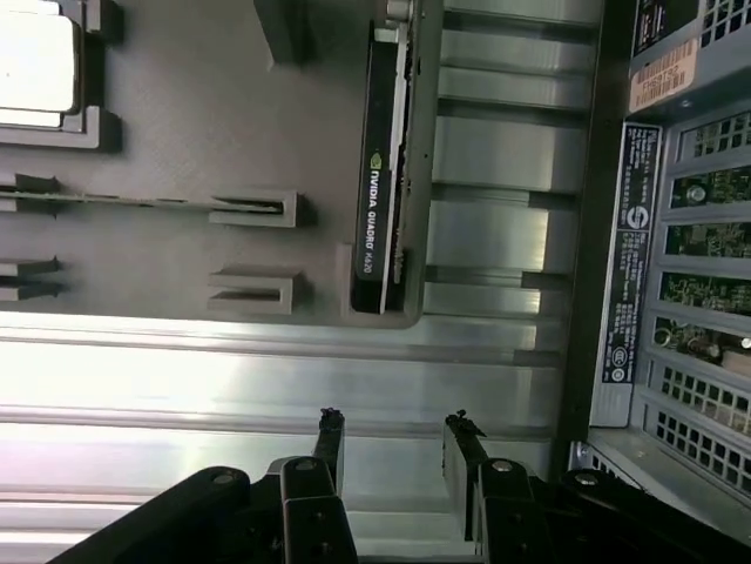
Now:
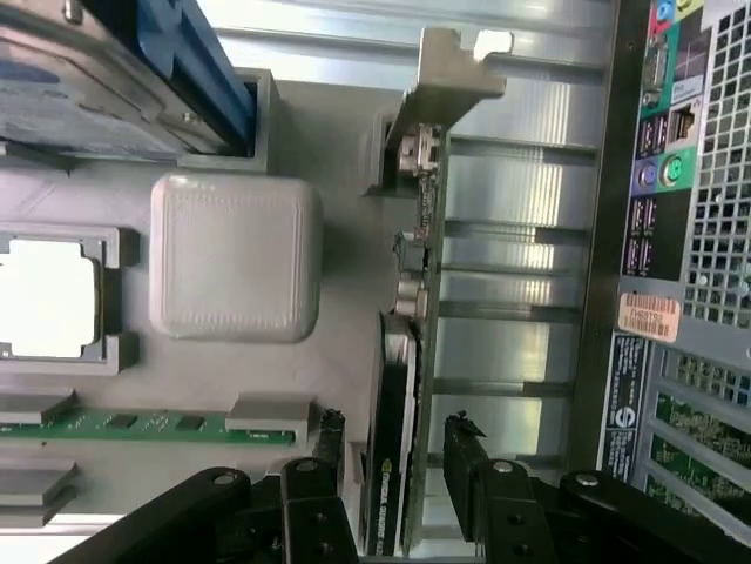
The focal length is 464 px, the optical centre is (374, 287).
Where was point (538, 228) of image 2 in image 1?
[543, 26]
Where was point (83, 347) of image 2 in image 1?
[63, 115]
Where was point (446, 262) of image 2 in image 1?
[445, 58]
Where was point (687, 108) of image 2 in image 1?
out of view
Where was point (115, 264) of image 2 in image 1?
[96, 27]
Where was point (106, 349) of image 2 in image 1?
[86, 122]
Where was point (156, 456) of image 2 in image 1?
[139, 253]
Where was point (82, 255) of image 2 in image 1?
[61, 14]
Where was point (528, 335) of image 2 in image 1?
[533, 139]
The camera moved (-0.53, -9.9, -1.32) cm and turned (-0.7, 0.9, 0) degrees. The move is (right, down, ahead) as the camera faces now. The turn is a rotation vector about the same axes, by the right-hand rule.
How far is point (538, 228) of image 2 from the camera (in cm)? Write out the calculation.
Match in image 1: (543, 26)
Lens distortion: small
Without the rotation = (543, 26) rotated by (0.7, -0.9, 0) degrees = (536, 20)
Disparity in y = 20 − 228 = -208 px
Pixels from centre = 20 − 287 = -267 px
Depth = (focal length × move down − pixels from centre × move ahead) ÷ disparity = (464 × (-9.9) − (-267) × (-1.32)) ÷ (-208) = (-4593.6 − 352.44) ÷ (-208) = -4946.04 ÷ (-208) = 23.8 cm
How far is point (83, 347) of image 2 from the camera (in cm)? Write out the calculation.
Match in image 1: (63, 115)
Lens distortion: small
Without the rotation = (63, 115) rotated by (0.7, -0.9, 0) degrees = (51, 107)
Disparity in y = 107 − 347 = -240 px
Pixels from centre = 107 − 287 = -180 px
Depth = (focal length × move down − pixels from centre × move ahead) ÷ disparity = (464 × (-9.9) − (-180) × (-1.32)) ÷ (-240) = (-4593.6 − 237.6) ÷ (-240) = -4831.2 ÷ (-240) = 20.1 cm
